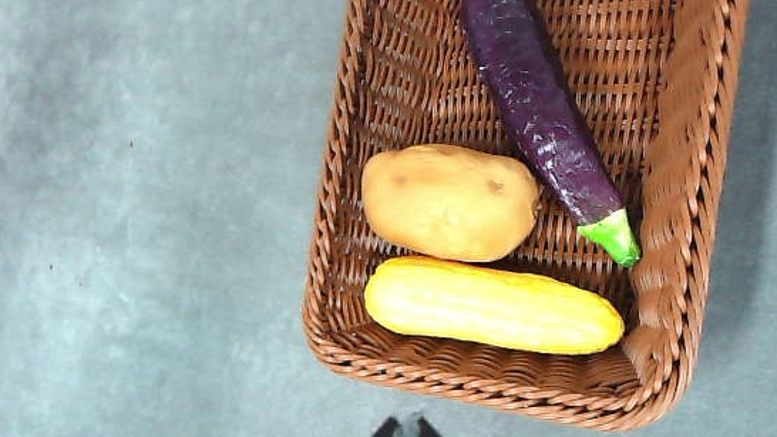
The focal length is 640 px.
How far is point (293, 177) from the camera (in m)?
0.429
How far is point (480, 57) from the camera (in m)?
0.331
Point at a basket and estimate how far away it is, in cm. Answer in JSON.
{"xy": [648, 37], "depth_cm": 33.7}
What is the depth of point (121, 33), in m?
0.507
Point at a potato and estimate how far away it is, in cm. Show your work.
Location: (441, 201)
Edges: (362, 189), (535, 214)
Size in pixels = sqrt((535 - 362)^2 + (214 - 189)^2) = 175 px
True size: about 8.9 cm
Distance from the camera = focal length * true size / size in pixels = 640 * 8.9 / 175 = 32.5 cm
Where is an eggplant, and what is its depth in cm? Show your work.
Location: (514, 53)
Edges: (511, 139), (577, 109)
Size in pixels = sqrt((577 - 511)^2 + (139 - 109)^2) = 72 px
True size: about 3.4 cm
Distance from the camera = focal length * true size / size in pixels = 640 * 3.4 / 72 = 30.2 cm
